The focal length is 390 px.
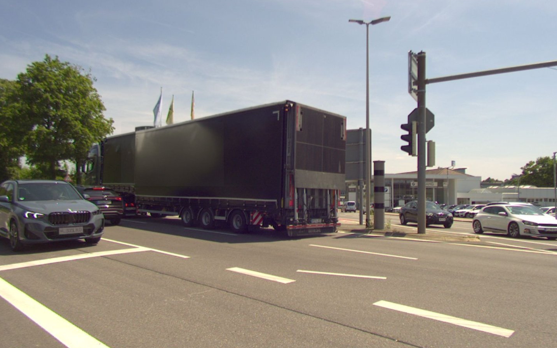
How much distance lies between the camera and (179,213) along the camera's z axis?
15.4m

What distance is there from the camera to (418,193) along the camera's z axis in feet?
43.4

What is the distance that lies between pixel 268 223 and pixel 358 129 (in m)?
4.04

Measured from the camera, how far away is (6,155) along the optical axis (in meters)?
65.4

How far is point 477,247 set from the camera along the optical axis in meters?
10.0

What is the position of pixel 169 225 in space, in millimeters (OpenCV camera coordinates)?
(-4543, 2079, 16371)

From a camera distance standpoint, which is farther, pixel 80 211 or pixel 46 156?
pixel 46 156

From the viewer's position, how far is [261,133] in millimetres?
12064

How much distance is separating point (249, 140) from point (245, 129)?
0.79 metres

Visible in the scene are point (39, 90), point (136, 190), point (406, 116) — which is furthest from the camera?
point (39, 90)

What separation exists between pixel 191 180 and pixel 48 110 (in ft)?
130

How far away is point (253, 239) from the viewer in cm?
1161

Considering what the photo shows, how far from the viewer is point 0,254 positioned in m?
8.50

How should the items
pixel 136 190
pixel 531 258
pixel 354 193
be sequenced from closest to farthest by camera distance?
pixel 531 258
pixel 354 193
pixel 136 190

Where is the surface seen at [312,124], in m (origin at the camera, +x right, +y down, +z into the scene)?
(0.94, -1.32, 10.68)

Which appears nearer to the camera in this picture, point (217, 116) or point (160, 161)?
point (217, 116)

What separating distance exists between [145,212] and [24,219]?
8613 millimetres

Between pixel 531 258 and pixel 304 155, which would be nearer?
pixel 531 258

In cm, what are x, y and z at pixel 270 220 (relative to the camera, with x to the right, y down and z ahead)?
(-25, 138, 1200)

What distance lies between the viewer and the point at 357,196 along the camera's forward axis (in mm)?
12400

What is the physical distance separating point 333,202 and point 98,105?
4756 centimetres

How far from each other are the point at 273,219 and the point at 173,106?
3381cm

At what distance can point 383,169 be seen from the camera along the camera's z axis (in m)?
14.3
